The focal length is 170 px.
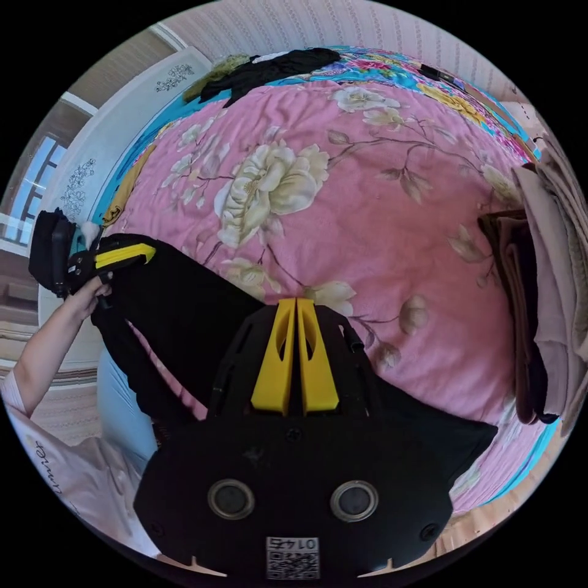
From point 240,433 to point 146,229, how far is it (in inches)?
17.37

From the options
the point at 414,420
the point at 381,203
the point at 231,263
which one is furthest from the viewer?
the point at 231,263

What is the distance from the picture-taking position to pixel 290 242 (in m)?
0.188

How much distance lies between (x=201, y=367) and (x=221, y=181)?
0.297m

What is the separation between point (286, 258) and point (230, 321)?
98 mm

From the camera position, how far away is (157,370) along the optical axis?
23.3cm

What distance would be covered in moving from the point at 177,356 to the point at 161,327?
61 millimetres

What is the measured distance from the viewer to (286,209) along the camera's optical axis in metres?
0.196

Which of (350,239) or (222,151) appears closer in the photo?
(350,239)

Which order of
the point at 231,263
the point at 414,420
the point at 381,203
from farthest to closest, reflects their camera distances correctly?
the point at 231,263 → the point at 381,203 → the point at 414,420

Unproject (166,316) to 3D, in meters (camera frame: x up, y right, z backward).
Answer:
(-0.026, -0.202, -0.229)

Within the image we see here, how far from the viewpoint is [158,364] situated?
23.7 cm

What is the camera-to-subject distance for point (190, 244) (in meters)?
0.237

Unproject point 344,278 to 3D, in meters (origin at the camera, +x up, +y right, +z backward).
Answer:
(0.022, 0.050, -0.167)

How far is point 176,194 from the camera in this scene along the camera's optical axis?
0.896ft

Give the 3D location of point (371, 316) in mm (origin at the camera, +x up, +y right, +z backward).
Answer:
(-15, 74, -156)

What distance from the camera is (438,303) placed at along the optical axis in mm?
139

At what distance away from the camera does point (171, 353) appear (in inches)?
8.58

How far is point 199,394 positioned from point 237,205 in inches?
10.78

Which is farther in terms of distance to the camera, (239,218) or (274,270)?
(239,218)

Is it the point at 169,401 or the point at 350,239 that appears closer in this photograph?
the point at 350,239

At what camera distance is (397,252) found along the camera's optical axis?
15.6cm

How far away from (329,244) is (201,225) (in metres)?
0.205
